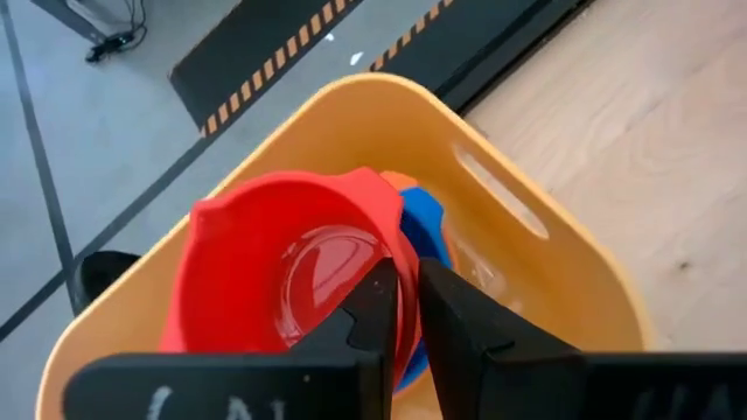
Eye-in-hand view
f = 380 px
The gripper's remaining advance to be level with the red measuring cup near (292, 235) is twenty-five millimetres.
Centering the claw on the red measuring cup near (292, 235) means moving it forty millimetres left and three millimetres up.
